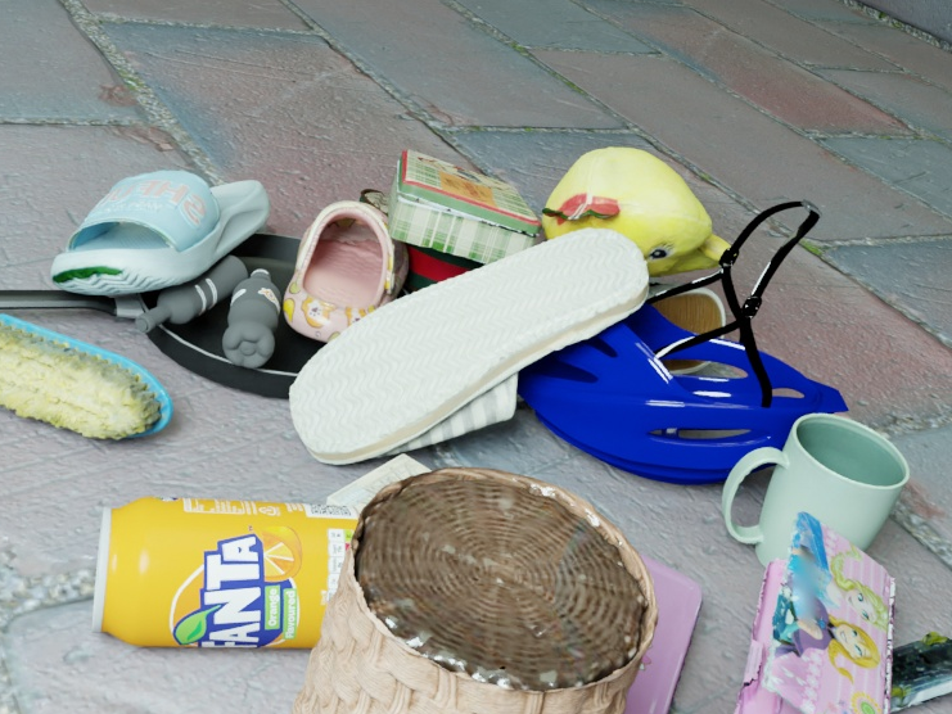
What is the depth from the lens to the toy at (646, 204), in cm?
94.0
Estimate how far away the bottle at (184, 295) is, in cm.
86.6
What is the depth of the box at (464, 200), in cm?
97.6
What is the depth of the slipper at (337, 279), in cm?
94.2
